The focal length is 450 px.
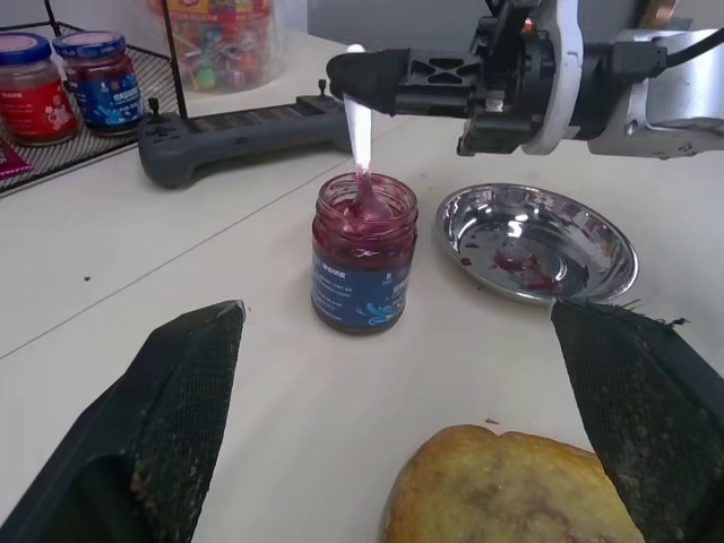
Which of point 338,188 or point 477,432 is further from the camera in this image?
point 338,188

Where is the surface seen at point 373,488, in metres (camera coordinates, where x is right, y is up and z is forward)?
(0.005, -0.093, 0.198)

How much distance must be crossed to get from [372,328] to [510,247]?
0.143 m

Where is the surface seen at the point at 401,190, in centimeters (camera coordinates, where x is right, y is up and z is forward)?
(2.1, 4.6, 24.0)

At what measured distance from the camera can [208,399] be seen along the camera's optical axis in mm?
78

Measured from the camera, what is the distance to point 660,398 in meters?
0.066

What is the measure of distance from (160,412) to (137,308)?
0.234 metres

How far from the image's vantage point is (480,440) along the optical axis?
201 millimetres

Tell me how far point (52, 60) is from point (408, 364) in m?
0.401

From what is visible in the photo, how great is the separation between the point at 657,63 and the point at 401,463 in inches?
8.29

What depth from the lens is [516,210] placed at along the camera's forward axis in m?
0.365

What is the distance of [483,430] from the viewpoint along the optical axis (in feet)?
0.675

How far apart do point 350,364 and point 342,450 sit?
51 mm

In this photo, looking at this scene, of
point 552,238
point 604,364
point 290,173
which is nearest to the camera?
point 604,364

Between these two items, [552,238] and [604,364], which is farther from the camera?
[552,238]

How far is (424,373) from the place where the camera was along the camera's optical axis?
24.9 cm

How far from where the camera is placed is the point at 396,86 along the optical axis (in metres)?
0.215

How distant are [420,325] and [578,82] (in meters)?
0.154

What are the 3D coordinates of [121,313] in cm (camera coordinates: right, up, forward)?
(-14.2, -2.2, 26.4)

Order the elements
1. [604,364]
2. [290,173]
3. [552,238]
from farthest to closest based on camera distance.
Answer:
[290,173]
[552,238]
[604,364]

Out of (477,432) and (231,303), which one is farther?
(477,432)

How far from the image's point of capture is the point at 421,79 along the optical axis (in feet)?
0.703

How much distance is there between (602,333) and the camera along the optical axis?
8.0 centimetres
